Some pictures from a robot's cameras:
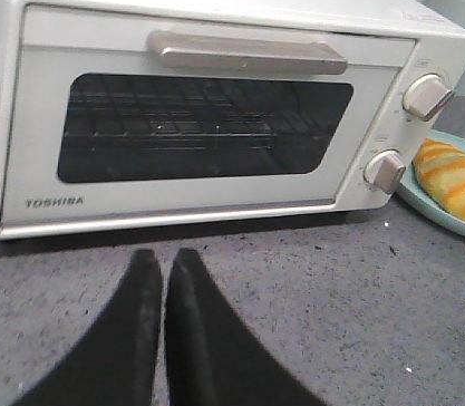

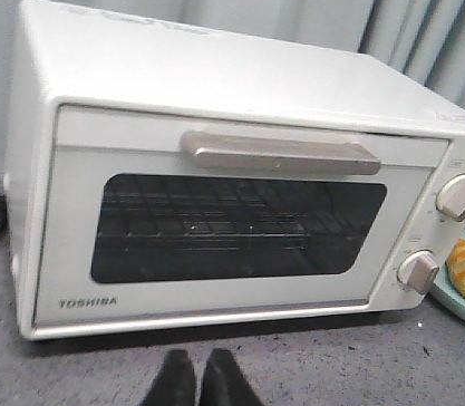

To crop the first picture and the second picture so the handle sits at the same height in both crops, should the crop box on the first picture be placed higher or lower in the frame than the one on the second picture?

higher

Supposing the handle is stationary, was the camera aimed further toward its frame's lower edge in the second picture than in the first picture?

no

